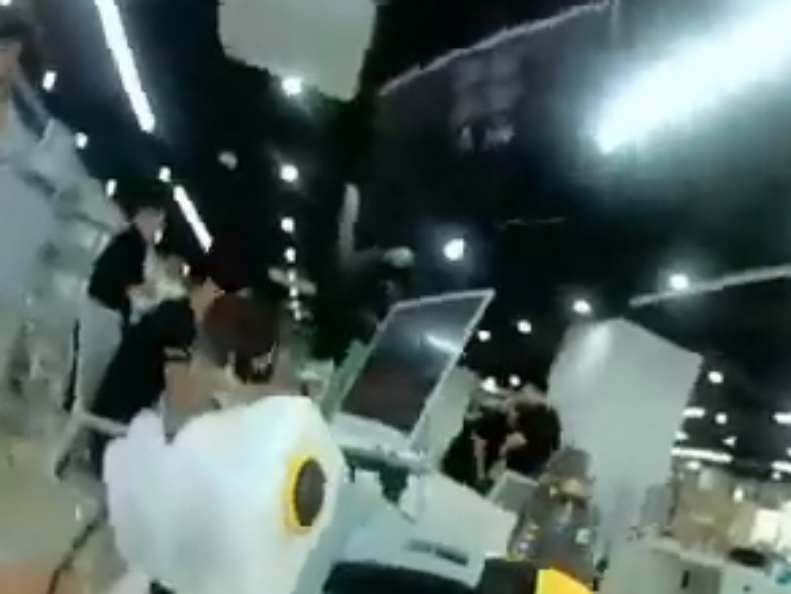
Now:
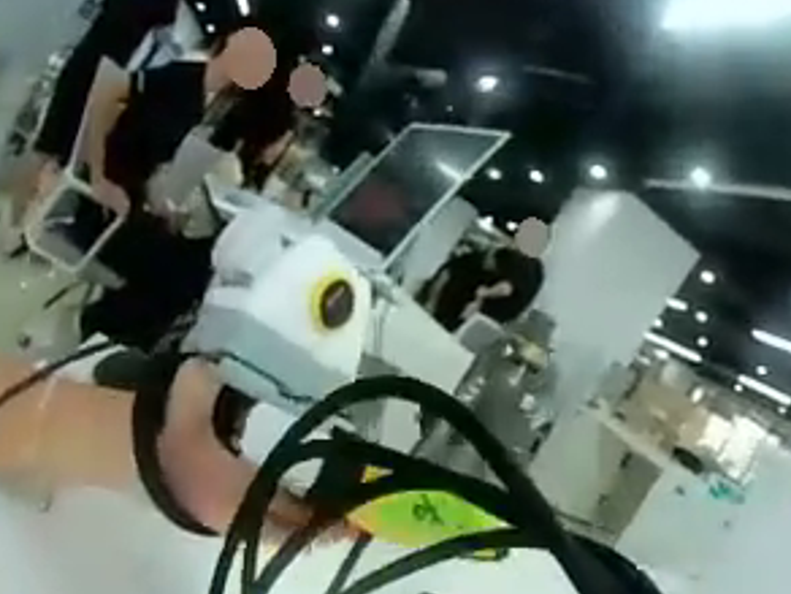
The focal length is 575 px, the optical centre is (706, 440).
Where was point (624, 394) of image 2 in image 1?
[668, 513]
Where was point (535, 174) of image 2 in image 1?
[522, 325]
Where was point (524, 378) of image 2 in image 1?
[573, 515]
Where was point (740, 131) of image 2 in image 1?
[704, 226]
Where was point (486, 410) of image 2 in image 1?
[544, 554]
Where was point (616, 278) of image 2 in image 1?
[630, 402]
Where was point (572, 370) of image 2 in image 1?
[612, 505]
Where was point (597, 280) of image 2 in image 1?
[613, 410]
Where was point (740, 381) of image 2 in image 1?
[776, 467]
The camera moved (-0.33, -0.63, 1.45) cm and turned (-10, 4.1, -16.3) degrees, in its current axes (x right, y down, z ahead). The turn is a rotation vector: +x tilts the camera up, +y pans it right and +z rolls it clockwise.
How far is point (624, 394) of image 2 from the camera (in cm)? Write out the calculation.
In image 1: (668, 513)
Lens distortion: small
Without the rotation = (668, 513) rotated by (10, -4.1, 16.3) degrees = (622, 394)
Shift in x = 622 - 624 = -2 px, too small to triangulate
Depth by eye ≈ 459.1 cm
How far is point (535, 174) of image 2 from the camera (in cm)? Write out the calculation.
In image 1: (522, 325)
Lens distortion: too large to triangulate
Depth by eye ≈ 527.1 cm
